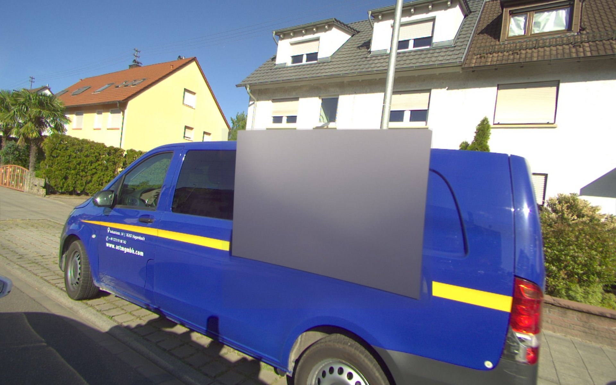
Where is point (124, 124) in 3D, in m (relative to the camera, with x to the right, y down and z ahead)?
(-12.36, -4.93, 21.11)

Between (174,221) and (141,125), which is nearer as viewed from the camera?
(174,221)

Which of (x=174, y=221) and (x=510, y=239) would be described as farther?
(x=174, y=221)

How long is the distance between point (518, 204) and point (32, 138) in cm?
2302

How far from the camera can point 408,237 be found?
177 centimetres

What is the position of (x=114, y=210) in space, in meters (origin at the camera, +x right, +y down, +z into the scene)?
(-2.01, 0.10, 3.27)

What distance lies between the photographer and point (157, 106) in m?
22.6

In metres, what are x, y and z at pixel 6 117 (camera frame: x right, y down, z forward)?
(-16.23, -4.29, 16.94)

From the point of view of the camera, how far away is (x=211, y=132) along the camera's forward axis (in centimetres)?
2698

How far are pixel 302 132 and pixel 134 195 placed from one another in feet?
36.0

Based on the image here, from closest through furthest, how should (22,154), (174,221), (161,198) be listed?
(174,221), (161,198), (22,154)

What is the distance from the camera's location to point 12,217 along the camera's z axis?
8.38 meters

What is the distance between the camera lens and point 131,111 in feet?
69.5

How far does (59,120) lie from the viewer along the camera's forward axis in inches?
740

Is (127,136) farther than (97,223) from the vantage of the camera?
Yes

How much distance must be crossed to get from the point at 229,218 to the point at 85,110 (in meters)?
28.6

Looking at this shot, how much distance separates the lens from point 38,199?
1267 cm

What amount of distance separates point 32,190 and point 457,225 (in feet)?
57.4

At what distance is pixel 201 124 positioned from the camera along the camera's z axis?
26.1 meters

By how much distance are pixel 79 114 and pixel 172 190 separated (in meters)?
29.0

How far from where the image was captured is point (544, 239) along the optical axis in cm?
151

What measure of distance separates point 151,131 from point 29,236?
17.7 metres

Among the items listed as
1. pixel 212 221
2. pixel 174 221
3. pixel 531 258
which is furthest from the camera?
pixel 174 221
